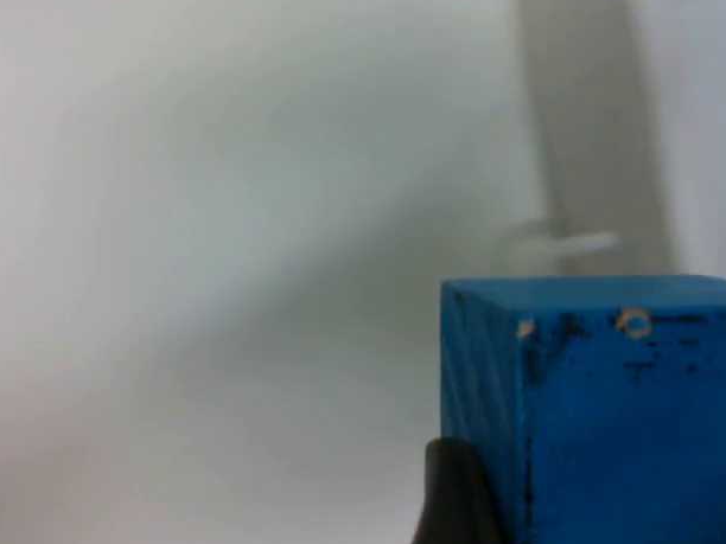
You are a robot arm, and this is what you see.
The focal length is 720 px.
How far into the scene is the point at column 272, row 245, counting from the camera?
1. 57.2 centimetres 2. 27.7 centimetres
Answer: 2
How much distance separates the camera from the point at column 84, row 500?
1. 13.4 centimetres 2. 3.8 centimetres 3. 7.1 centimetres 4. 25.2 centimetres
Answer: 4
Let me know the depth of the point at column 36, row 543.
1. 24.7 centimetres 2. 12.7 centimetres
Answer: 1
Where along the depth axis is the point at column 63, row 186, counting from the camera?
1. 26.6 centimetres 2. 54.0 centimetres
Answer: 1
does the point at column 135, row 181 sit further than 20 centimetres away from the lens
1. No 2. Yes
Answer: 2
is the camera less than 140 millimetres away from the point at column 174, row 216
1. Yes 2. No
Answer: 2
